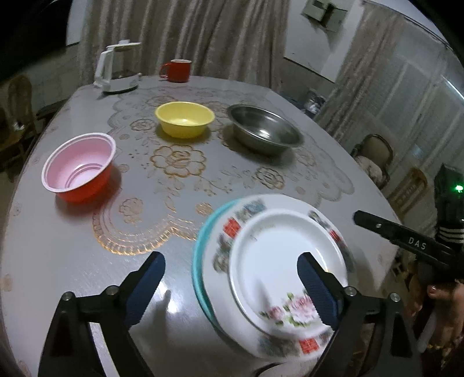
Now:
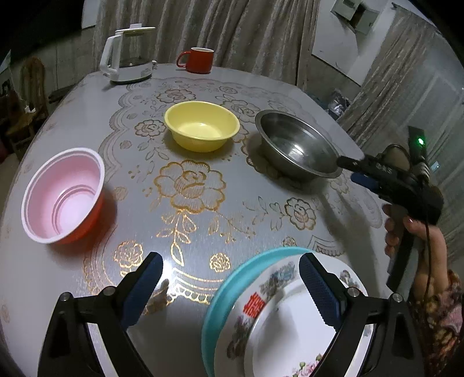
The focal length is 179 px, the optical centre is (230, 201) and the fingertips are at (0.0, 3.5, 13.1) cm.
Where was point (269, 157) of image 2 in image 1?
[241, 139]
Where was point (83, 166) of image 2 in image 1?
[94, 149]
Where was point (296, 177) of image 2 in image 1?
[264, 153]
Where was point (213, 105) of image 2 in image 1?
[192, 103]
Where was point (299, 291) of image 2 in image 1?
[273, 225]
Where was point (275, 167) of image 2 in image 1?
[247, 147]
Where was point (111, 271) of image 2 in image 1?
[117, 221]
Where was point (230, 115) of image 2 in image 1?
[206, 109]
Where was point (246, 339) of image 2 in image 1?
[229, 256]
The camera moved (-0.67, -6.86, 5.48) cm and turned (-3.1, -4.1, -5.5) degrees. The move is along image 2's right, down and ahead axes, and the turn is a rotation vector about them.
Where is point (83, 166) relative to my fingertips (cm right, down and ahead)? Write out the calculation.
Match in image 1: (94, 149)
Lens distortion: too large to triangulate
Depth by eye ≈ 15.3 cm
Right of the camera ≈ -17.1 cm
Down from the camera ≈ -4.1 cm
From the fingertips = (right, down, depth) - fingertips = (-17.1, -4.1, 15.3) - (0.0, 3.5, 13.1) = (-17.1, -7.6, 2.2) cm
Between the fingers? no
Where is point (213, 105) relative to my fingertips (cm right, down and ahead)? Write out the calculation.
Match in image 1: (192, 103)
Lens distortion: too large to triangulate
Depth by eye ≈ 28.1 cm
Right of the camera ≈ -3.0 cm
Down from the camera ≈ -17.0 cm
From the fingertips = (right, down, depth) - fingertips = (-3.0, -17.0, 28.1) - (0.0, 3.5, 13.1) = (-3.0, -20.5, 15.0) cm
Between the fingers? no
